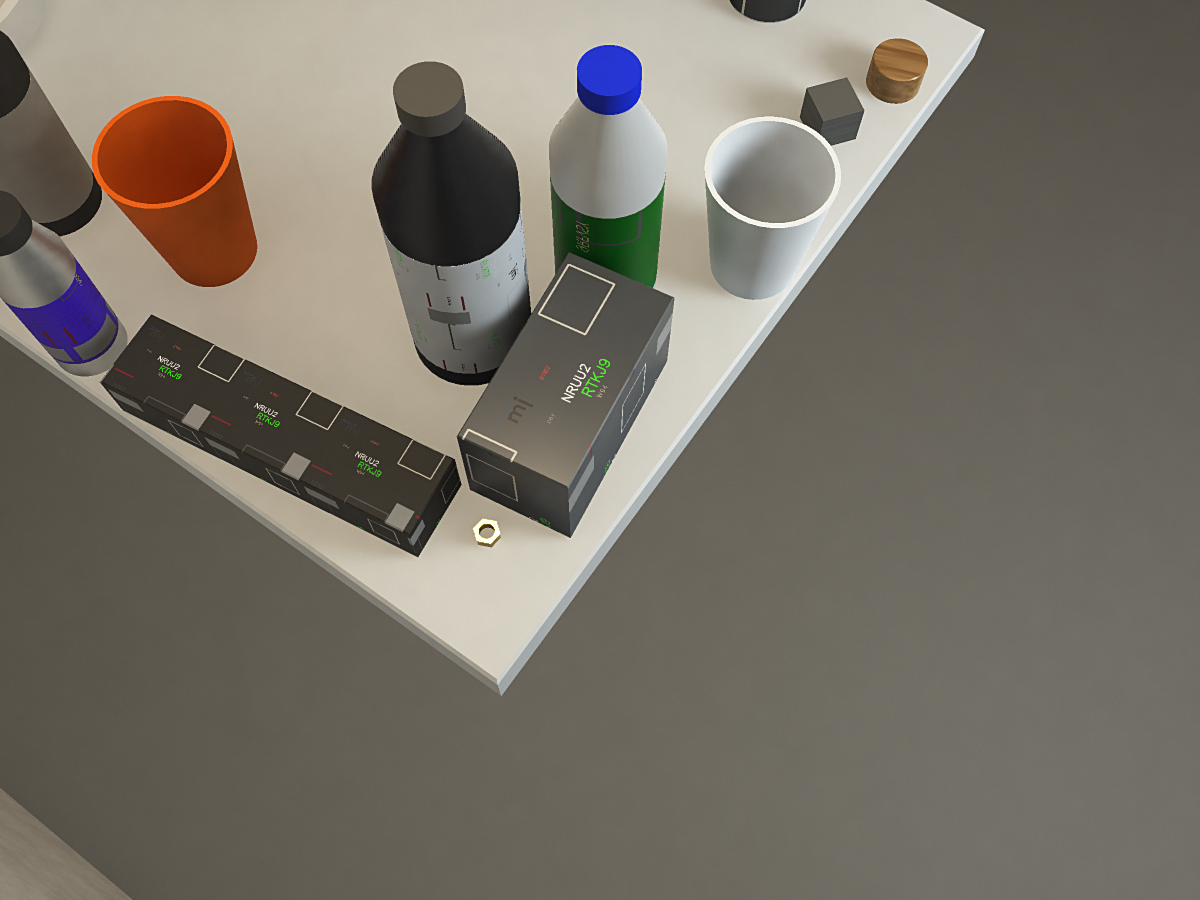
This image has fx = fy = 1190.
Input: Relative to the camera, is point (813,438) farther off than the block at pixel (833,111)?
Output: Yes.
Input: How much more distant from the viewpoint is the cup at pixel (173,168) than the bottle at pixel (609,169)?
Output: Approx. 11.4 centimeters.
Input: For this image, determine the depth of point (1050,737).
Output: Approx. 134.7 centimeters.
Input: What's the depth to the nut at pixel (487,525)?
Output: Approx. 64.4 centimeters.
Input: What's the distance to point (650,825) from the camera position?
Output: Approx. 130.6 centimeters.
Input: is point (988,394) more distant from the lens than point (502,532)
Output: Yes.
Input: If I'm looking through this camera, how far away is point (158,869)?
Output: Approx. 128.5 centimeters.
